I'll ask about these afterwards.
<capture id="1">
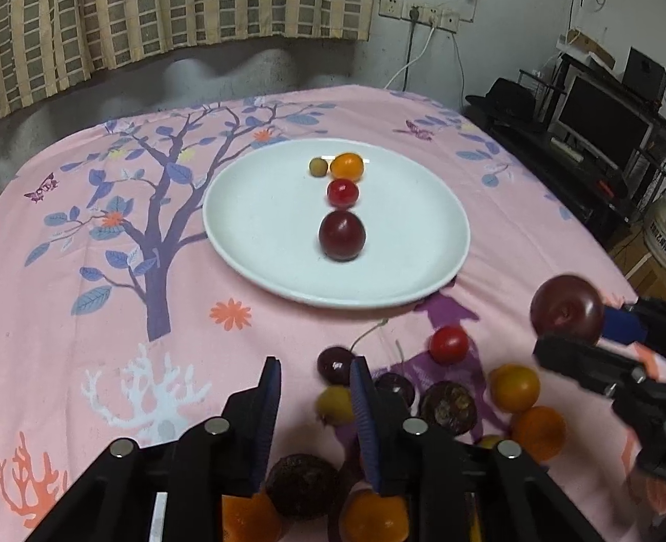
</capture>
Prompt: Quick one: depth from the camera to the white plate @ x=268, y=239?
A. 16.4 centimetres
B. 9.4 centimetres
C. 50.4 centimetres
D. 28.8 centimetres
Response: D

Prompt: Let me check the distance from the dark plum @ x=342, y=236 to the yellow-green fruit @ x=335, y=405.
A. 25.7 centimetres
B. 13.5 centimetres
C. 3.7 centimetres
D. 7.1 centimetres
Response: B

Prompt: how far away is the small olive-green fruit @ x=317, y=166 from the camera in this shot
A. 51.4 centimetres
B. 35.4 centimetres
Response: B

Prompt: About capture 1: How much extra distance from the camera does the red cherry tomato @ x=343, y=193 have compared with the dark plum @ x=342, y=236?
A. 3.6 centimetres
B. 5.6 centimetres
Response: B

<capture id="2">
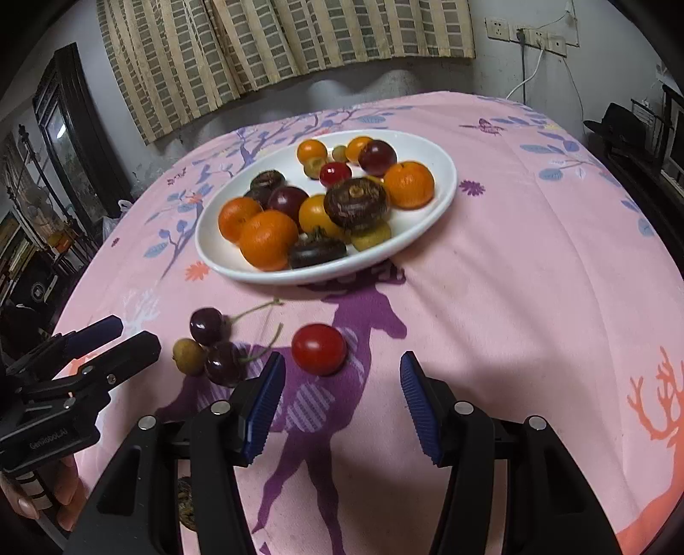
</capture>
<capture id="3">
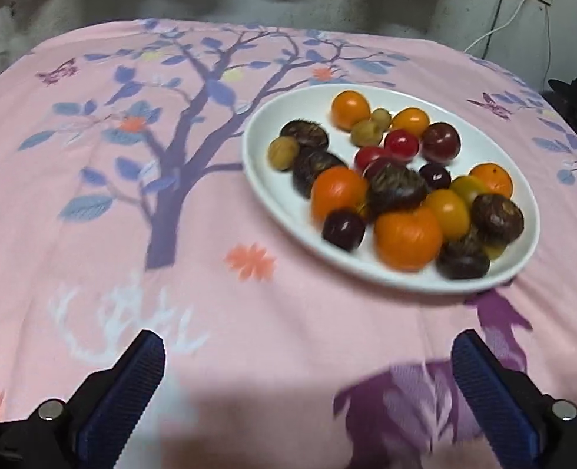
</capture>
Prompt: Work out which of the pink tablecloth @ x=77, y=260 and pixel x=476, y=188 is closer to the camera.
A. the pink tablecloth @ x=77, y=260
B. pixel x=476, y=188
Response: A

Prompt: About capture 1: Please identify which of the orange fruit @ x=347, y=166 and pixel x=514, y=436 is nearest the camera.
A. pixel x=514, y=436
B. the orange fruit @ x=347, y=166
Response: A

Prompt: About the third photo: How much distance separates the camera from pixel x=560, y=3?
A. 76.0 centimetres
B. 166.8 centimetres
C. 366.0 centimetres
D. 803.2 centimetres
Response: A

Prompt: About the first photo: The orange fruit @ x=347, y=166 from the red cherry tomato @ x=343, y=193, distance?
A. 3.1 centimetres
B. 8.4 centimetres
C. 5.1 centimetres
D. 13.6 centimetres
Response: C

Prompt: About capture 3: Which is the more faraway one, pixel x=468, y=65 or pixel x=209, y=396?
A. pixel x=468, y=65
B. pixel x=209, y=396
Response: A

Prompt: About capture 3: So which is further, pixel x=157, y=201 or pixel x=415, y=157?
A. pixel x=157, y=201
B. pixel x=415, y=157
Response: B

